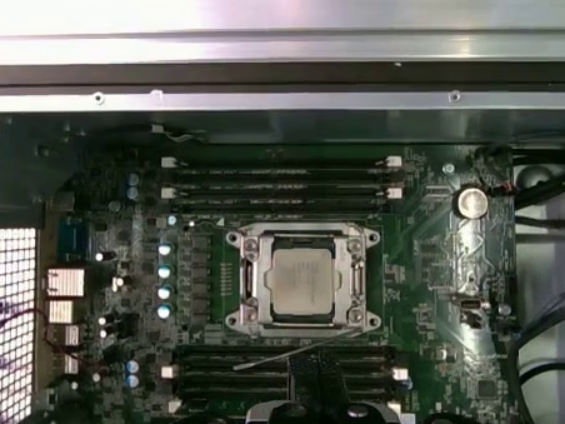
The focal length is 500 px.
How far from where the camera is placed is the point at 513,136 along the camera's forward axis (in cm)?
31.1

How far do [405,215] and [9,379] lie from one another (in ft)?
0.84

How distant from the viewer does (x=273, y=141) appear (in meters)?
0.33

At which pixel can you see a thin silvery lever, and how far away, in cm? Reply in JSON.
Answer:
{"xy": [244, 365], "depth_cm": 33.4}

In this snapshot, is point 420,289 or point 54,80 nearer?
point 54,80

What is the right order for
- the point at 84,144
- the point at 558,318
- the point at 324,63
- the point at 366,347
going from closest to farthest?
1. the point at 324,63
2. the point at 558,318
3. the point at 84,144
4. the point at 366,347

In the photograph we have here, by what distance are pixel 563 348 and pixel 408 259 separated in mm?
127

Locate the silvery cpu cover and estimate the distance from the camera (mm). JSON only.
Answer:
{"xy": [249, 258], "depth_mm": 334}

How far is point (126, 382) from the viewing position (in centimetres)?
33.6

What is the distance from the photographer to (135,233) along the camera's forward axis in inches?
13.38

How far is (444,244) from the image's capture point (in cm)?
33.4

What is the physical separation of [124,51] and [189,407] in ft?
0.79

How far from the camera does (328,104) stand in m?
0.19

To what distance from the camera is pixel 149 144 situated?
1.101 ft

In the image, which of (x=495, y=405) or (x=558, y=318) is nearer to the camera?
(x=558, y=318)

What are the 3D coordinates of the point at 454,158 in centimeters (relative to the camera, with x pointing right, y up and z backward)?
(11.7, 3.7, -33.4)

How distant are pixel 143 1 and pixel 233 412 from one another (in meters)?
0.26

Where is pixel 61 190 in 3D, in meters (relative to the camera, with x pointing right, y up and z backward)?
(-0.141, 0.014, -0.316)

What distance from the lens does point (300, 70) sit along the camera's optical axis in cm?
18.7
